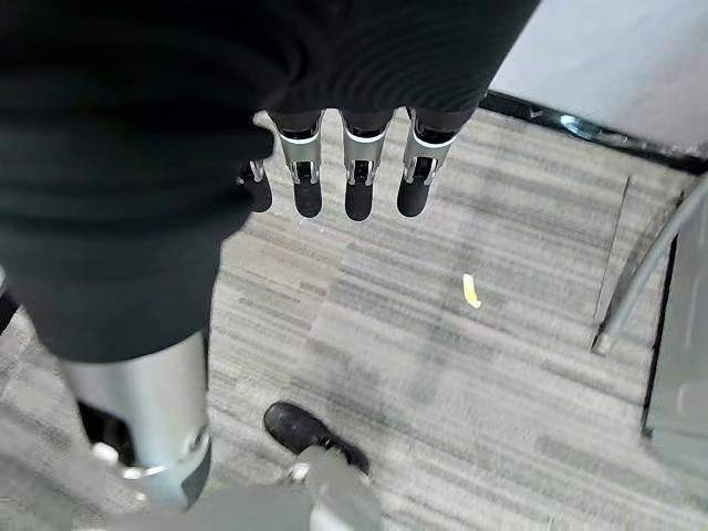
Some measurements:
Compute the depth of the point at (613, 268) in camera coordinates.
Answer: approx. 637 millimeters
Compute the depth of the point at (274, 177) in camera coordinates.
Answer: approx. 707 millimeters
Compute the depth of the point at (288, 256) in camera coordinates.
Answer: approx. 663 millimeters
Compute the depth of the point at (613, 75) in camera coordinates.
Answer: approx. 584 millimeters
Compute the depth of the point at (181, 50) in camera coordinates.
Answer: approx. 47 millimeters
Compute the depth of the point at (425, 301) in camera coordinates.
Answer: approx. 632 millimeters
